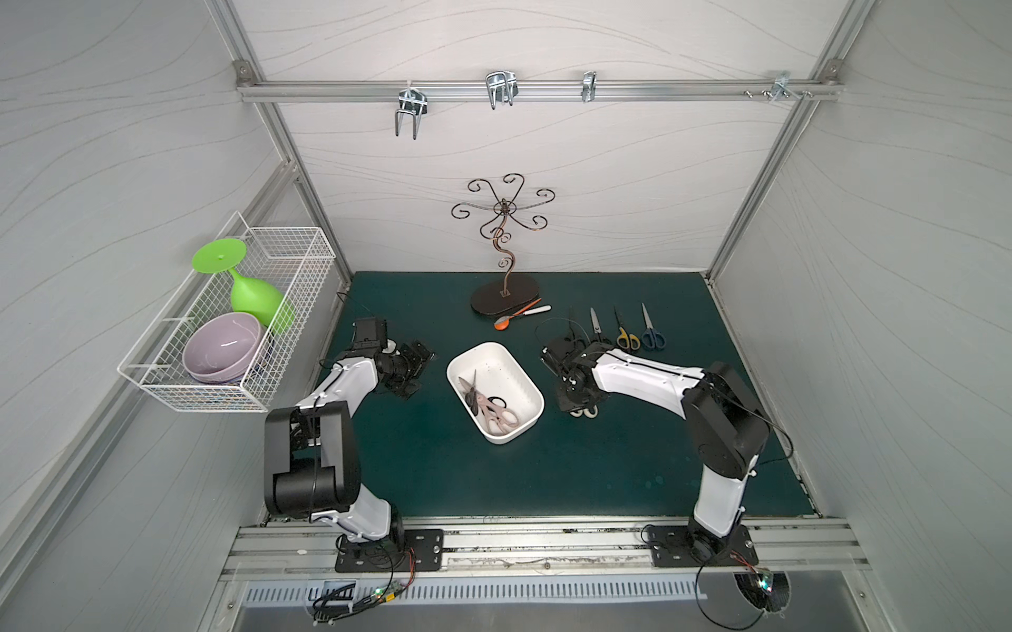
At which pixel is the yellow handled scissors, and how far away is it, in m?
(625, 341), 1.076 m
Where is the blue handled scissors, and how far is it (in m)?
(651, 338), 1.074 m
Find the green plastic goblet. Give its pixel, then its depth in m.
(263, 299), 0.642 m
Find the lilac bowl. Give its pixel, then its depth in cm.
(221, 346), 62.8 cm
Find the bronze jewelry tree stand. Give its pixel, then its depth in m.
(510, 295), 1.165 m
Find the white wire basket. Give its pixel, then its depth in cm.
(227, 335), 62.4 cm
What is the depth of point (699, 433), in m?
0.503
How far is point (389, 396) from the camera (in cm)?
86.3
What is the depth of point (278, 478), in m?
0.454
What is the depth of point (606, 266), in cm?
123.6
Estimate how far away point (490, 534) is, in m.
0.779
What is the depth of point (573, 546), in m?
0.773
